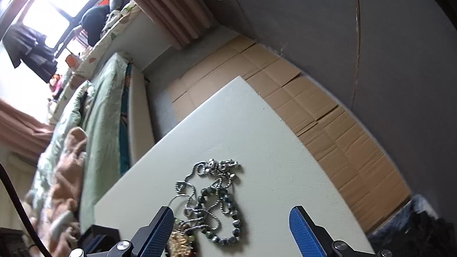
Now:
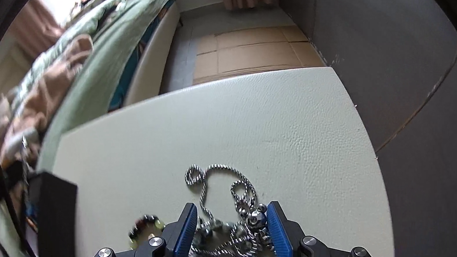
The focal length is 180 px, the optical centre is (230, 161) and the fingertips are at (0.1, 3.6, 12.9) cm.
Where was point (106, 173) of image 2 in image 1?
[133, 212]
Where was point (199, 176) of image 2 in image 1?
[182, 184]
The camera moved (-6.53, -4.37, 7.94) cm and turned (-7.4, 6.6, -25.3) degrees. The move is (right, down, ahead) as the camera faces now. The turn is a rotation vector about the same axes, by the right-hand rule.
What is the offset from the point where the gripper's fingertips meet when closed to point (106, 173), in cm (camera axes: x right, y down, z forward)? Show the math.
Same point in image 1: (133, 212)
Lens distortion: noticeable, but triangulation still works here
With the camera's turn undone = (133, 212) rotated by (7.4, -6.6, 25.3) degrees = (98, 138)
Parallax in y = 138 - 173 = -35 px
Pixels from centre = 138 - 161 = -23 px
Depth = (focal length × move down - pixels from centre × move ahead) / parallax = (180 × (-4.37) - (-23) × 7.94) / (-35) = (-786.6 - (-182.62)) / (-35) = -603.98 / (-35) = 17.3 cm
Right of the camera ≈ -14.4 cm
Down from the camera ≈ 1.3 cm
From the fingertips = (right, down, depth) - fingertips = (-14.4, 1.3, 17.3) - (0.1, 3.6, 12.9) = (-14.5, -2.3, 4.4) cm
Would closing now pinch that exact spot? no
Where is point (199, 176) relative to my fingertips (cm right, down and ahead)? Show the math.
Same point in image 1: (182, 184)
Lens distortion: small
With the camera's turn undone = (182, 184) rotated by (7.4, -6.6, 25.3) degrees = (159, 134)
Parallax in y = 134 - 176 = -42 px
Pixels from centre = 134 - 161 = -27 px
Depth = (focal length × move down - pixels from centre × move ahead) / parallax = (180 × (-4.37) - (-27) × 7.94) / (-42) = (-786.6 - (-214.38)) / (-42) = -572.22 / (-42) = 13.6 cm
Right of the camera = (x - centre x) × depth / focal length = (199 - 230) × 13.6 / 180 = -2.3 cm
Down from the camera = (y - centre y) × depth / focal length = (176 - 161) × 13.6 / 180 = 1.1 cm
From the fingertips = (right, down, depth) - fingertips = (-2.3, 1.1, 13.6) - (0.1, 3.6, 12.9) = (-2.4, -2.5, 0.7) cm
Would closing now pinch that exact spot? no
